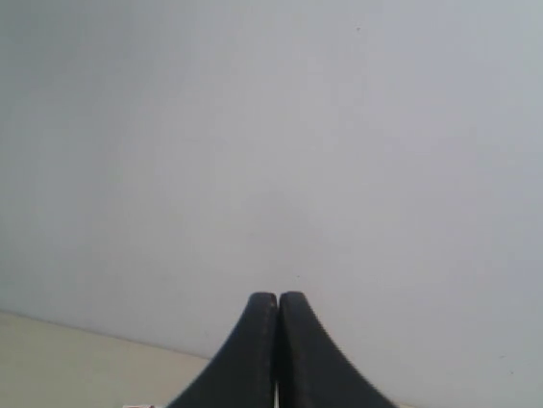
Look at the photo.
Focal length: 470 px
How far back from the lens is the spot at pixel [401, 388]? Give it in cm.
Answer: 69.2 centimetres
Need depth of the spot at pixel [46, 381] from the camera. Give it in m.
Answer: 0.713 metres
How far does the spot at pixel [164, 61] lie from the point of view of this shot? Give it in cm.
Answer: 72.2 centimetres
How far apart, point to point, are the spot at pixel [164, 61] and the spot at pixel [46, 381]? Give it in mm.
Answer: 508 millimetres
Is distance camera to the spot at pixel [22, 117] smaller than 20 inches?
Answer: no
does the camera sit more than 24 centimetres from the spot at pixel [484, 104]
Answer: yes
